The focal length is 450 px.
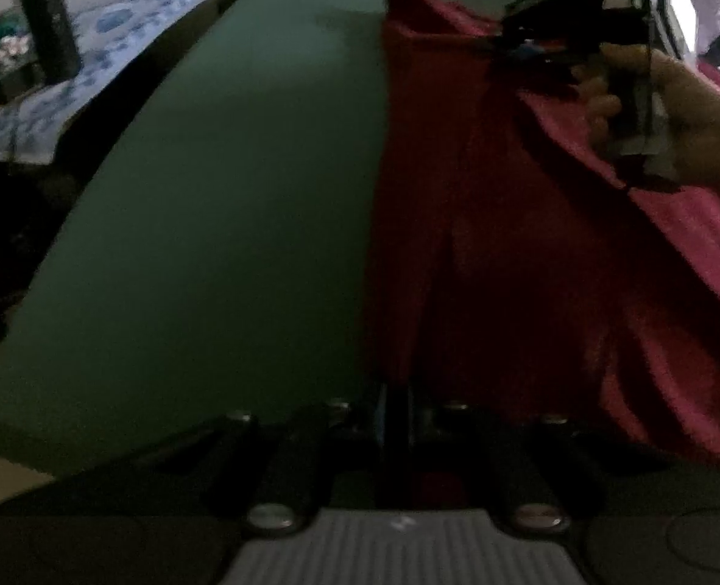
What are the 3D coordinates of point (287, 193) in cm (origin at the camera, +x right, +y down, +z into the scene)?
(-5.0, -6.7, 29.8)

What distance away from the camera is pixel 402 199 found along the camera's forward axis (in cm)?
28.3

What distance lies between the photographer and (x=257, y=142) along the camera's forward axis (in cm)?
33.0

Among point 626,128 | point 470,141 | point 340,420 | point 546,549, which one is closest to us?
point 546,549

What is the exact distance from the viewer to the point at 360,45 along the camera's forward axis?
428mm

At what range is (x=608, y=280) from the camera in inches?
9.66

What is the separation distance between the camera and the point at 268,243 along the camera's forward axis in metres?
0.273

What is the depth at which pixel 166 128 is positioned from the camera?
347 millimetres

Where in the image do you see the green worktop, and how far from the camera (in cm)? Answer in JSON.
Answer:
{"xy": [223, 210], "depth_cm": 29.0}

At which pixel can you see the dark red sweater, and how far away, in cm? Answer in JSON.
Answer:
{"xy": [515, 234], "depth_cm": 26.5}

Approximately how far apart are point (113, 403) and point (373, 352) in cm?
14.6

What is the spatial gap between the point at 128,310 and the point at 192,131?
0.173m

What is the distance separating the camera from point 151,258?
10.53 inches

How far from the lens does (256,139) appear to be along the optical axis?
332 mm

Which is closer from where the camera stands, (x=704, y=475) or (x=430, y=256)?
(x=704, y=475)

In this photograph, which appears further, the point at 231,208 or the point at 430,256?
the point at 231,208

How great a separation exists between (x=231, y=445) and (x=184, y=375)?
159mm

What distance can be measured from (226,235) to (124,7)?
0.625 m

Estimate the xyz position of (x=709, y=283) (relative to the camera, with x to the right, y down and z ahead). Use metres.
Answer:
(0.235, -0.003, 0.235)

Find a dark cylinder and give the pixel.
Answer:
(44, 15)

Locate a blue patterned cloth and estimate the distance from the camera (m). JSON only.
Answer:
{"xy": [107, 33], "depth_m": 0.518}
